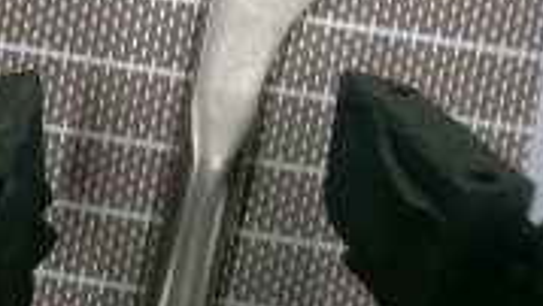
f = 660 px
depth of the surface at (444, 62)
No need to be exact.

around 12 centimeters

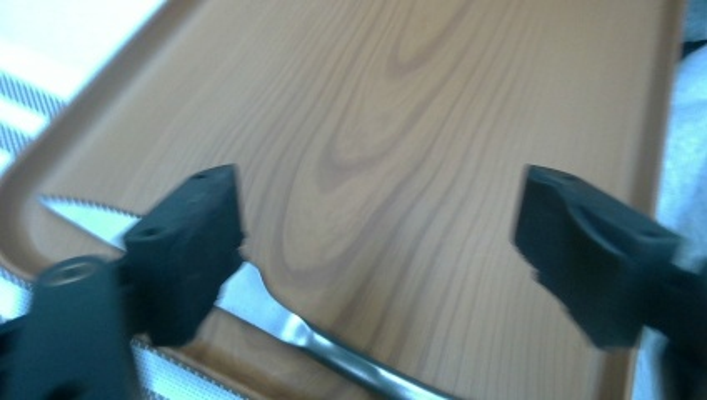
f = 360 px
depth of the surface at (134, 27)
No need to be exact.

around 20 centimeters

